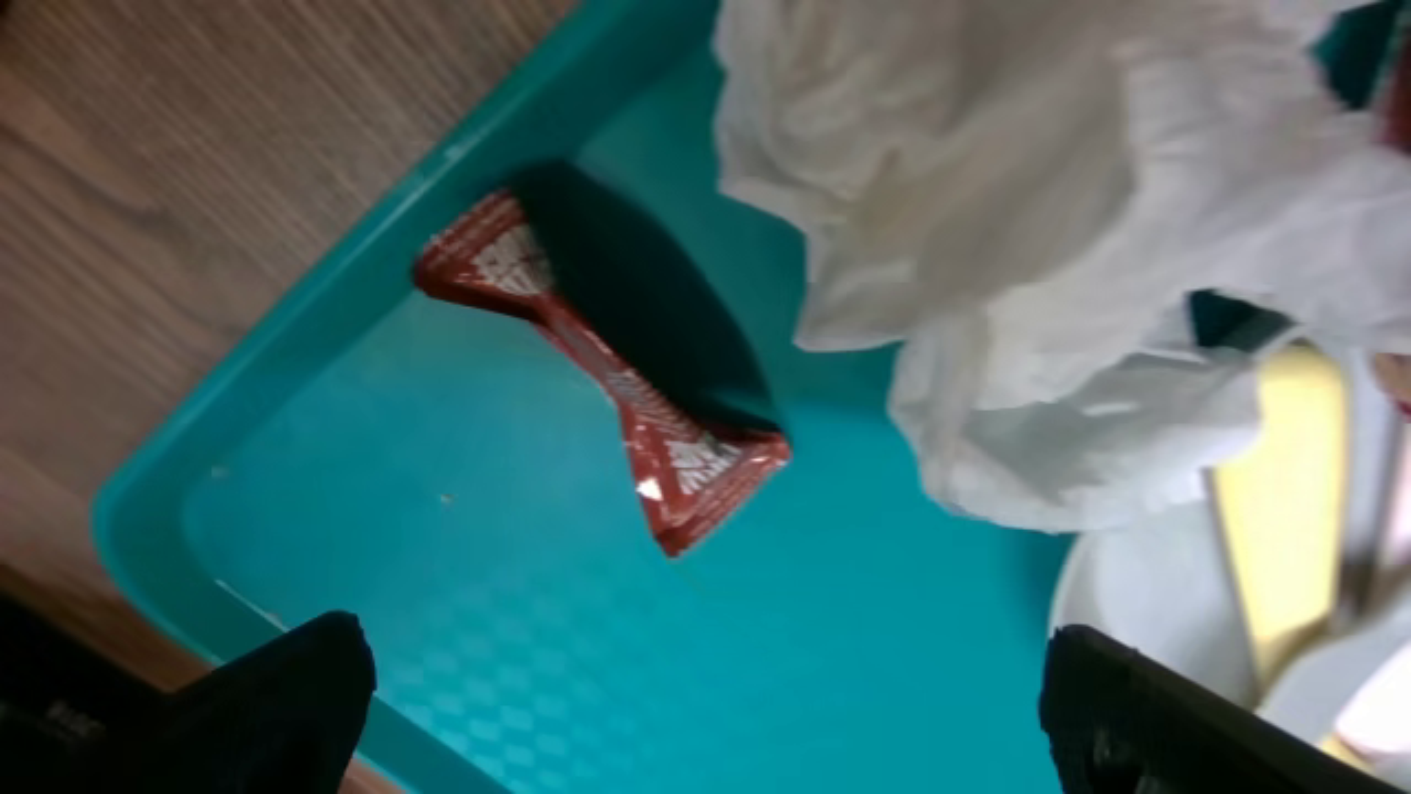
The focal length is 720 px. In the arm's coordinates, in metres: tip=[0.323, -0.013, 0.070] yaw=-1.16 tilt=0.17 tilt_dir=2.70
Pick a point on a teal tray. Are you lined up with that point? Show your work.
Teal tray: at (810, 660)
Where the gripper would land: (749, 368)
Error right in the image: about 0.022 m
Error up in the image: about -0.097 m
Image right, in the arm's axes = (cos(yaw), sin(yaw)) = (cos(-1.16), sin(-1.16)) = (0.399, -0.917)
Image up, in the arm's axes = (-sin(yaw), cos(yaw)) = (0.917, 0.399)
Move = error right * image right + error up * image up = 0.022 * (0.399, -0.917) + (-0.097) * (0.917, 0.399) = (-0.080, -0.059) m
Target = tip + move = (0.323, -0.013) + (-0.080, -0.059) = (0.243, -0.072) m
Length of the move = sqrt((-0.080)^2 + (-0.059)^2) = 0.099 m
Lined up (within 0.02 m)? 0.099 >= 0.02, so no
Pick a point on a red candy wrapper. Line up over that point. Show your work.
Red candy wrapper: at (702, 466)
Where the gripper would land: (749, 368)
Error right in the image: about -0.008 m
Error up in the image: about -0.014 m
Image right, in the arm's axes = (cos(yaw), sin(yaw)) = (cos(-1.16), sin(-1.16)) = (0.399, -0.917)
Image up, in the arm's axes = (-sin(yaw), cos(yaw)) = (0.917, 0.399)
Move = error right * image right + error up * image up = -0.008 * (0.399, -0.917) + (-0.014) * (0.917, 0.399) = (-0.016, 0.002) m
Target = tip + move = (0.323, -0.013) + (-0.016, 0.002) = (0.307, -0.011) m
Length of the move = sqrt((-0.016)^2 + 0.002^2) = 0.016 m
Lined up to begin with (within 0.02 m)? 0.016 < 0.02, so yes
